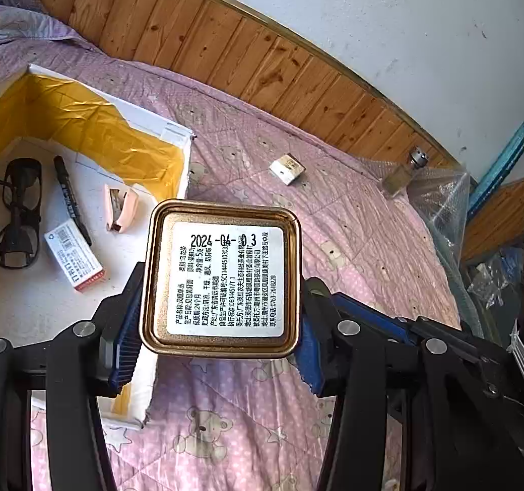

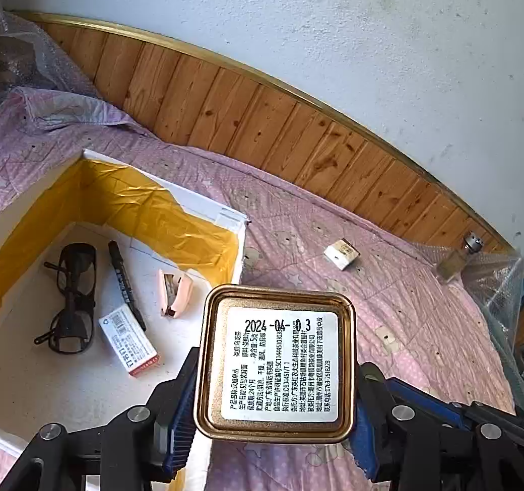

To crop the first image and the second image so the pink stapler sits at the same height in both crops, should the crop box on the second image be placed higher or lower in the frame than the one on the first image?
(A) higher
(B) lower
B
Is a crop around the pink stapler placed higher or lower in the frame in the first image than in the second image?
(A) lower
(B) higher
B
